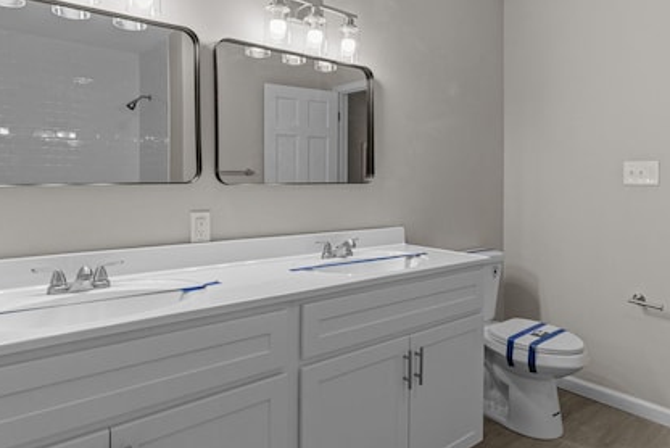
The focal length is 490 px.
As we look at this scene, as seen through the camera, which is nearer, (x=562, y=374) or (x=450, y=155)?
(x=562, y=374)

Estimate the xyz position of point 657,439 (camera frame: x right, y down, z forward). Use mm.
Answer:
(1487, 990, 2138)

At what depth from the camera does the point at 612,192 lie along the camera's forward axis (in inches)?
94.5

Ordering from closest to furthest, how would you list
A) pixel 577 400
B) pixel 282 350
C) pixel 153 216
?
pixel 282 350, pixel 153 216, pixel 577 400

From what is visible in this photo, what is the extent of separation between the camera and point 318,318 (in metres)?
1.50

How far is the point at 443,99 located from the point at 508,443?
5.63 ft

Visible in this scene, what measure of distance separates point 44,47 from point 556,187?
2433 millimetres

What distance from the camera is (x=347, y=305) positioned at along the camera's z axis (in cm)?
155

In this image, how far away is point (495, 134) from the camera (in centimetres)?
287

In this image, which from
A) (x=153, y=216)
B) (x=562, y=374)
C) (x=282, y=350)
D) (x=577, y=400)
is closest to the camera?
(x=282, y=350)

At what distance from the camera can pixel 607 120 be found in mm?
2389

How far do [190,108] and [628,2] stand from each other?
2.18 meters

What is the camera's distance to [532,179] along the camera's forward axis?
2.80 metres

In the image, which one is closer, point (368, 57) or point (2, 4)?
point (2, 4)

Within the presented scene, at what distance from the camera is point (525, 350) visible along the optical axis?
2125 mm

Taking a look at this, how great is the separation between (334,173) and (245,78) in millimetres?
543

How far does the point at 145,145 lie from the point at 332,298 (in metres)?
0.81

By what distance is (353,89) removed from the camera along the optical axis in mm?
2182

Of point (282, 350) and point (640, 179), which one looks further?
point (640, 179)

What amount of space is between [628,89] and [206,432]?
2383 millimetres

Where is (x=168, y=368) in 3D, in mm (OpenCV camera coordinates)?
(-385, 337, 1255)

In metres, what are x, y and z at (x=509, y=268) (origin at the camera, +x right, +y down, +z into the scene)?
(1.10, 0.28, 2.97)

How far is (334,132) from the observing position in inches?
84.8
